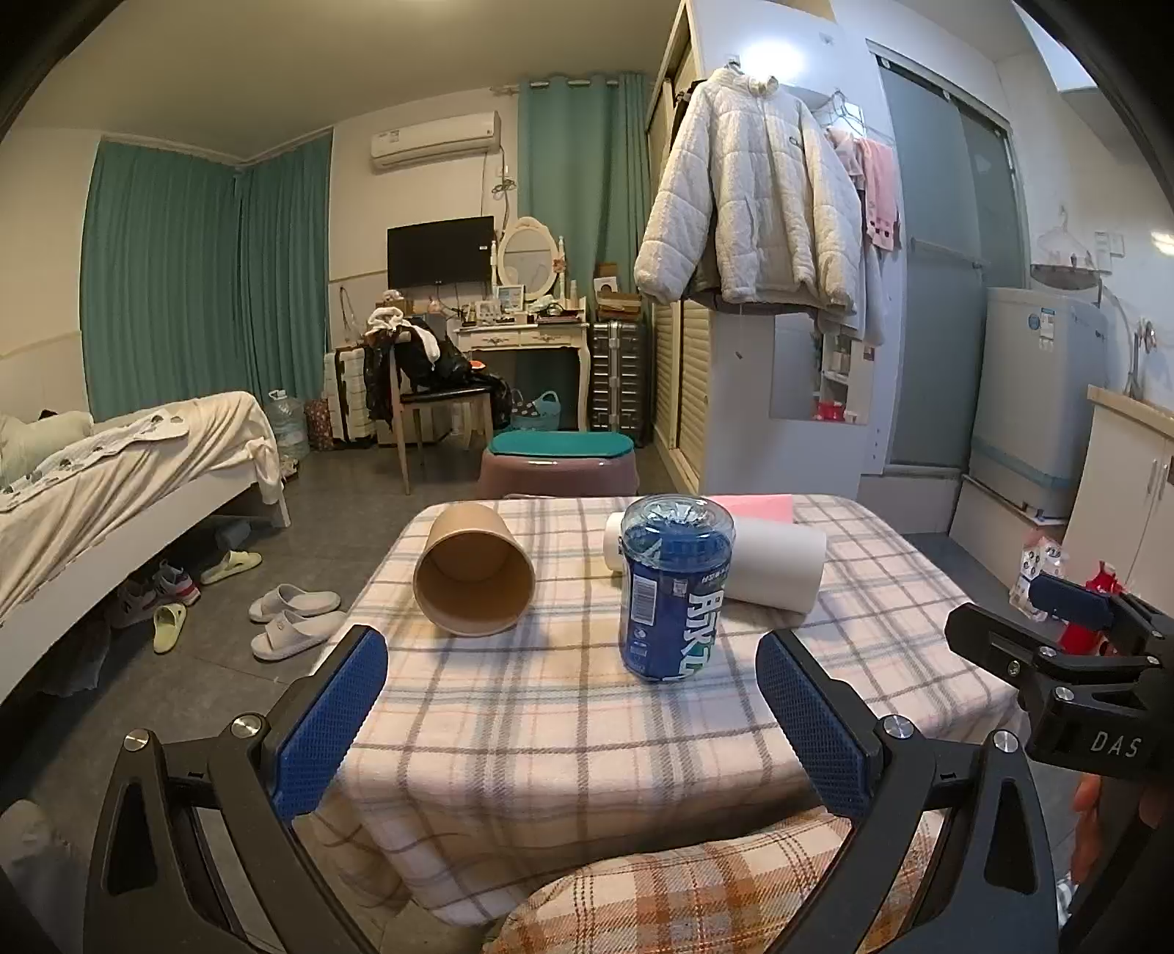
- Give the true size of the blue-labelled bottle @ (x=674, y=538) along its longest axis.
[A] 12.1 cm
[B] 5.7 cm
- [A]
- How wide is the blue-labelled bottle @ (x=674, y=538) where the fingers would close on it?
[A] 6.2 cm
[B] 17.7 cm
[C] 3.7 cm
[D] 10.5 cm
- [A]
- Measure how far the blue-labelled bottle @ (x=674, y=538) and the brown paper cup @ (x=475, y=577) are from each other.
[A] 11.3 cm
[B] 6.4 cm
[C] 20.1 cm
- [C]
